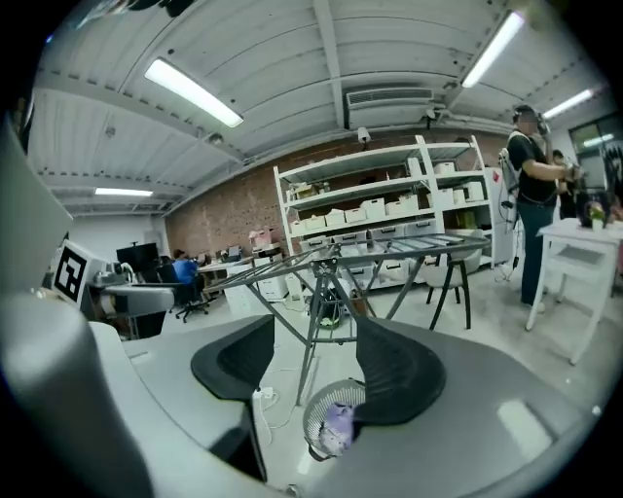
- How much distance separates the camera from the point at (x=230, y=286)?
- It's roughly 576 millimetres from the lens.
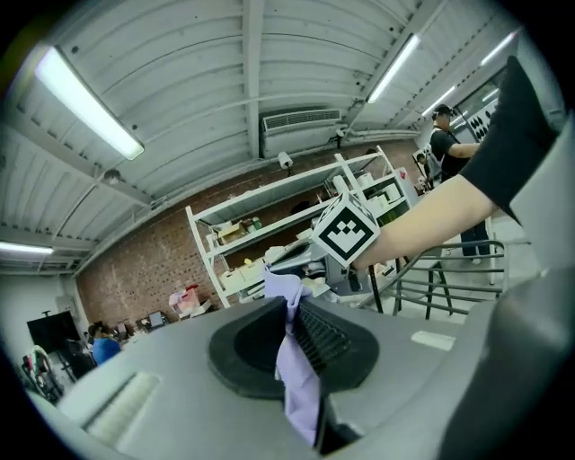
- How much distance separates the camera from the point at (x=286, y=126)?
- It's roughly 1520 millimetres from the lens.
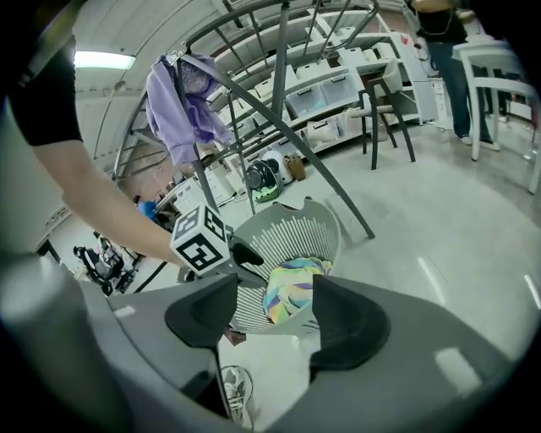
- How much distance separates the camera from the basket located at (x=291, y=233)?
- It's roughly 476 millimetres from the lens.
